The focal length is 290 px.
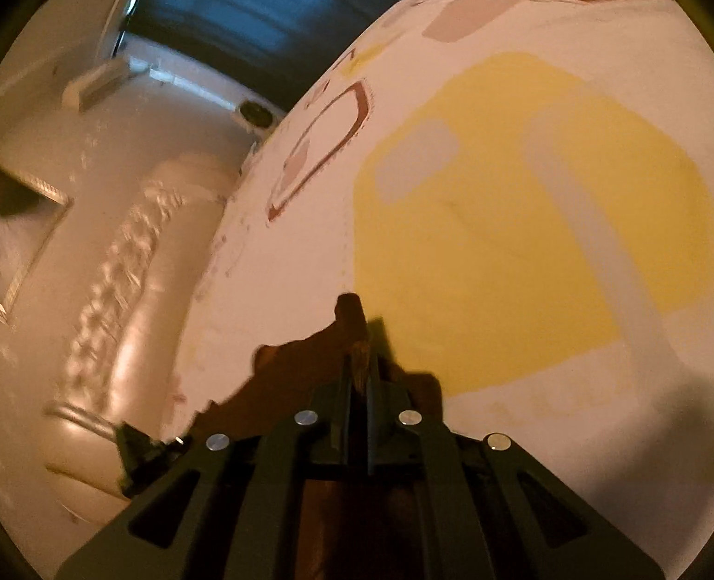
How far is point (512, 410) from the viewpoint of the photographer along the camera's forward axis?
0.073 meters

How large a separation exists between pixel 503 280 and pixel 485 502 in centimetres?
7.4

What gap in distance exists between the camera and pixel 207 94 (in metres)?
2.180

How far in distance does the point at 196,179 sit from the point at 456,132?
1.711 metres

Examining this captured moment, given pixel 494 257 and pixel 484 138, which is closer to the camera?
pixel 494 257

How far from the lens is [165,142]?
5.368 feet

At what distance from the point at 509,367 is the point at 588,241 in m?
0.051

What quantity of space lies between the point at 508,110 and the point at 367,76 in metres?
0.367

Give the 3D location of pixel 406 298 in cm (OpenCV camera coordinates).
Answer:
(2.3, 0.4, 13.1)

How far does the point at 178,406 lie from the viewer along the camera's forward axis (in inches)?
23.78

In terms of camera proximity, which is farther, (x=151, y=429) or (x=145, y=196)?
(x=145, y=196)

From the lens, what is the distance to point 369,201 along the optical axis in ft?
0.631

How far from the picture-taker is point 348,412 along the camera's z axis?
0.086 metres

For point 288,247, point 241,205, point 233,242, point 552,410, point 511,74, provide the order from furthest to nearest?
point 241,205 > point 233,242 > point 288,247 > point 511,74 > point 552,410

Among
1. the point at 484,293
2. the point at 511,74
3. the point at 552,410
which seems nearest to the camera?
the point at 552,410

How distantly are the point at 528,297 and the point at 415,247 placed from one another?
0.066 meters

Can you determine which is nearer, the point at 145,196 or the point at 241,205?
the point at 241,205

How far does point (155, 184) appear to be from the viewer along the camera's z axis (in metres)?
1.281

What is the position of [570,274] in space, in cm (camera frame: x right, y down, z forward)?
(6.9, -0.5, 7.3)

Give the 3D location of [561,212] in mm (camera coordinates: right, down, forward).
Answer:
(74, -28, 81)

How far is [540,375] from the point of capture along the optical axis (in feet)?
0.232

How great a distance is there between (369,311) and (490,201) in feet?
0.267

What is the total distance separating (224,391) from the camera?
309 mm
